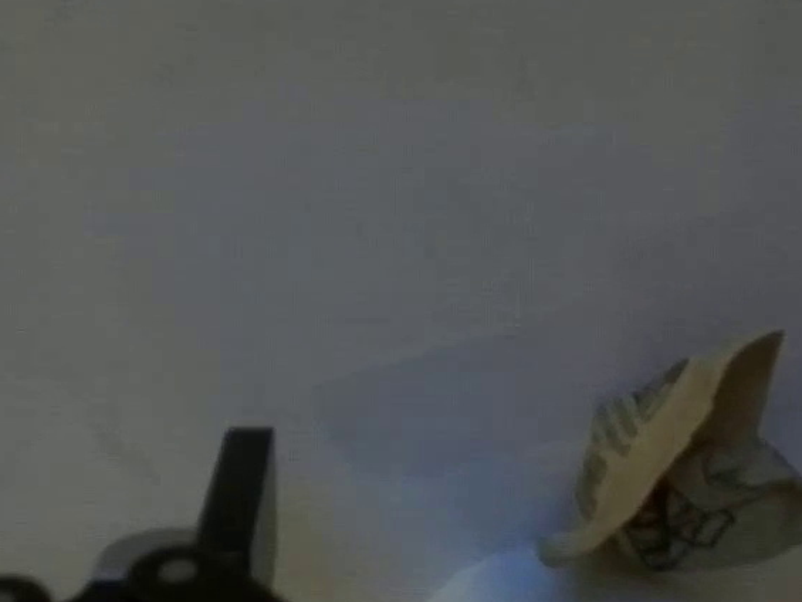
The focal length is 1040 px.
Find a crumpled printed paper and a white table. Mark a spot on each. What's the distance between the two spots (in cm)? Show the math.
Crumpled printed paper: pixel (697, 484), depth ~ 15.1 cm
White table: pixel (159, 159), depth ~ 14.1 cm
Gap across the image ~ 8.9 cm
Depth gap = 15.1 - 14.1 = 1.0 cm
Total distance = sqrt(gap across the image**2 + depth gap**2) = sqrt(8.9**2 + 1.0**2) = 9.0 cm
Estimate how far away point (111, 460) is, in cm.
16.8
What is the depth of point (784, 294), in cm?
16.0
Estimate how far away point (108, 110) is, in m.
0.137
